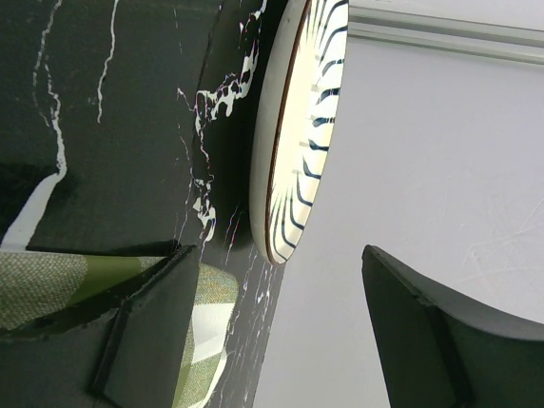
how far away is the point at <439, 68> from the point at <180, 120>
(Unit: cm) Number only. 42.1
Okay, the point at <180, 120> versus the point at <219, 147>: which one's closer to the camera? point at <180, 120>
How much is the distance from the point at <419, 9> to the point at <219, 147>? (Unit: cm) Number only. 38.7
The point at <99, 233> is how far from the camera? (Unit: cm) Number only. 9.7
